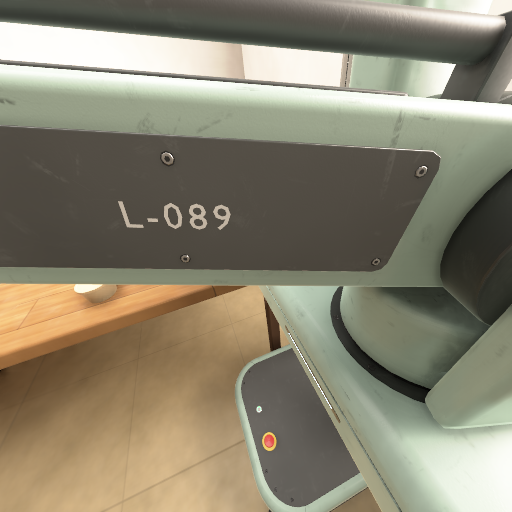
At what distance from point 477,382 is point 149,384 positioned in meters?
1.403

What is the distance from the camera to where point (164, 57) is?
2016mm

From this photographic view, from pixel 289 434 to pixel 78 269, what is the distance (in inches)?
34.57

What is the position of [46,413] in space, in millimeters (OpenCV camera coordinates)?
(-1089, 819, 1078)

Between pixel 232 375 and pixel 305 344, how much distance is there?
3.554ft

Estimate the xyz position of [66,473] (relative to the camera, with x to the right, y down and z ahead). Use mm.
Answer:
(-807, 926, 883)

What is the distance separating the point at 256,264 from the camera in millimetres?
98

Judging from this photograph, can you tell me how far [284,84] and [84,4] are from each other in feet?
0.245

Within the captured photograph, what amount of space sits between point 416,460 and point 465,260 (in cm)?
13.4

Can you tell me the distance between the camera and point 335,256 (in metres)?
0.098

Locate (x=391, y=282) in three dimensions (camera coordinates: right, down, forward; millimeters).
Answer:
(73, 14, 112)

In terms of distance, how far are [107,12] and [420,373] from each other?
0.836ft

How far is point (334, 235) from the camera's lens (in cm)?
9.1

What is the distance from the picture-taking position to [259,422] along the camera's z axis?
29.16 inches

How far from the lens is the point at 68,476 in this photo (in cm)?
87.5

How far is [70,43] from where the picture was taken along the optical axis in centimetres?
177.9

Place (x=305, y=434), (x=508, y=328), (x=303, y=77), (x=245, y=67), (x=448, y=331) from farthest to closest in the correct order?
1. (x=245, y=67)
2. (x=303, y=77)
3. (x=305, y=434)
4. (x=448, y=331)
5. (x=508, y=328)

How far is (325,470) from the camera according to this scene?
62.9 cm

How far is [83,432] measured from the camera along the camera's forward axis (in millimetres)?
994

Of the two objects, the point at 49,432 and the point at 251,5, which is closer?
the point at 251,5

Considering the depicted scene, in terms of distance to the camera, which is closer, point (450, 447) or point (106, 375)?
point (450, 447)

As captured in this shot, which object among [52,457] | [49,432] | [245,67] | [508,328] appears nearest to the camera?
[508,328]
